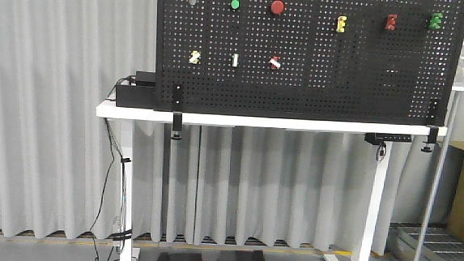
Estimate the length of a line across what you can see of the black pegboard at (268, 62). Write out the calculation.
True size ≈ 98.2 cm
Endpoints: (157, 62), (457, 62)
Size in the image = 457 − 157 = 300 px
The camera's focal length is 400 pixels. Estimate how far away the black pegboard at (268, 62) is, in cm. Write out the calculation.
Distance = focal length × true size ÷ size in the image = 400 × 98.2 ÷ 300 = 130.9 cm
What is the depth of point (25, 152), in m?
1.99
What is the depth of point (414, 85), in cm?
134.1
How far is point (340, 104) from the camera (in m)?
1.34
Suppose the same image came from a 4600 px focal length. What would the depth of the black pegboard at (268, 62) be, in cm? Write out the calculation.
Distance = focal length × true size ÷ size in the image = 4600 × 98.2 ÷ 300 = 1505.7 cm
